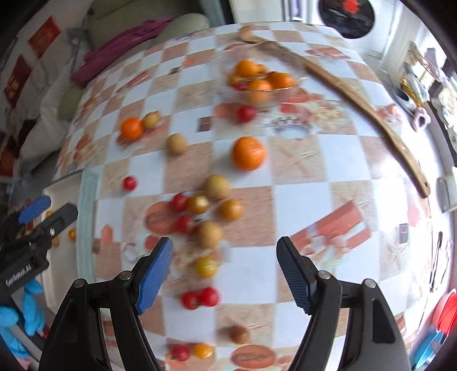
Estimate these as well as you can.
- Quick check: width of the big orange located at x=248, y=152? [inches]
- about 1.3 inches
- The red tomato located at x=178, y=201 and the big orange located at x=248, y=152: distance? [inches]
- about 3.5 inches
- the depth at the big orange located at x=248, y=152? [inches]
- about 6.7 inches
